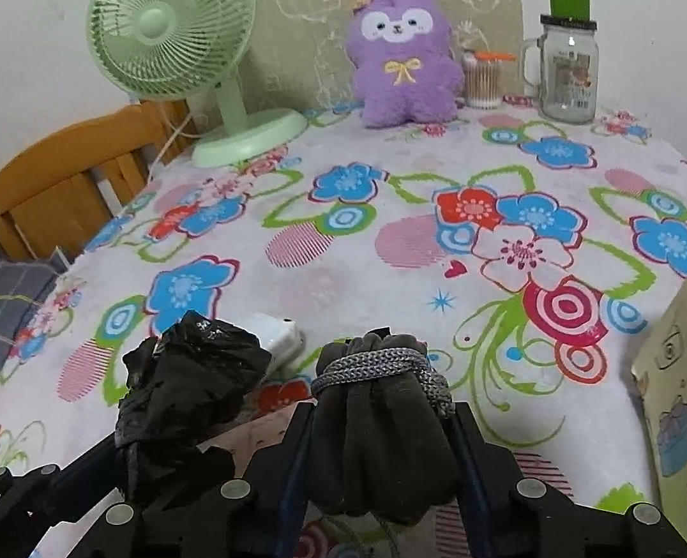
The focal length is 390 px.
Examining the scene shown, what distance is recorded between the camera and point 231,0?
12.81 inches

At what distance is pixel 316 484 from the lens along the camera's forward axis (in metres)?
0.089

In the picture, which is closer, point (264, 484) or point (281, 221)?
point (264, 484)

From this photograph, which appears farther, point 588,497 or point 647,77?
point 647,77

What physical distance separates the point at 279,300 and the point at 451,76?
14.11 inches

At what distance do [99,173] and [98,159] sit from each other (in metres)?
0.056

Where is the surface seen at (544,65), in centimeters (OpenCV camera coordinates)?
(23.3, -26.6, 37.9)

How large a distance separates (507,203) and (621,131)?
0.266m

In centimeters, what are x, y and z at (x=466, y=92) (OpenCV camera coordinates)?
(16.0, -25.9, 47.6)

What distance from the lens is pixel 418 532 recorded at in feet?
0.415

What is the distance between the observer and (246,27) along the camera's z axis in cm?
35.8

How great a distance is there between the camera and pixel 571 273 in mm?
213

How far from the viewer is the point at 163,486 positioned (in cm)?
10.5

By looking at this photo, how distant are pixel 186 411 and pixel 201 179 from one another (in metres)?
0.402

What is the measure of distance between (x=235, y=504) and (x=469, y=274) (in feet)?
0.638

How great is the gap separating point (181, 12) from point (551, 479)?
0.481m

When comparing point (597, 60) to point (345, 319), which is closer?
point (345, 319)

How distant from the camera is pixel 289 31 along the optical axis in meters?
0.515

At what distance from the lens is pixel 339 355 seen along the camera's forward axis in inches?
4.67

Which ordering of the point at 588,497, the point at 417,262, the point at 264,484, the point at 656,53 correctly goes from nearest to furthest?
1. the point at 264,484
2. the point at 588,497
3. the point at 417,262
4. the point at 656,53

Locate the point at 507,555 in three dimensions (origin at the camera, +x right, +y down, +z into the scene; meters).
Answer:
(0.030, 0.051, 0.055)

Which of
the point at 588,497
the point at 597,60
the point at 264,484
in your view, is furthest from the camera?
the point at 597,60

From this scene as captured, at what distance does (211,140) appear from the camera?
516 millimetres
